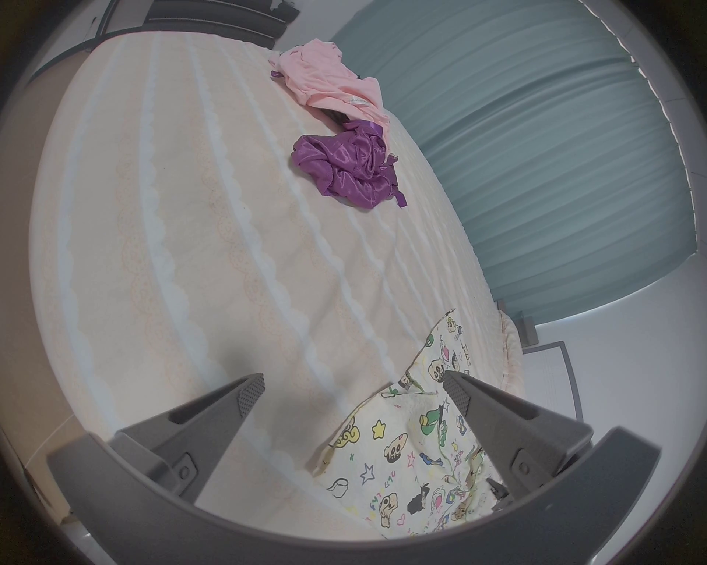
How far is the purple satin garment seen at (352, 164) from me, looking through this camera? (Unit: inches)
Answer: 9.3 in
